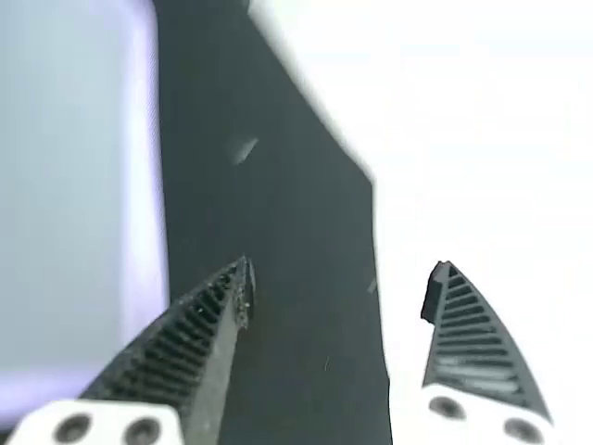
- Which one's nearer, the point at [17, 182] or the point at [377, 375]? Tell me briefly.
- It looks like the point at [17, 182] is nearer.
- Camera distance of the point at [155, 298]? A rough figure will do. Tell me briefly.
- 22 cm.
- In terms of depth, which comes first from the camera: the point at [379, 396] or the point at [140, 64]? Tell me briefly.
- The point at [140, 64], it seems.
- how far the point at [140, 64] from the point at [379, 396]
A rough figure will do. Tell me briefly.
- roughly 35 cm
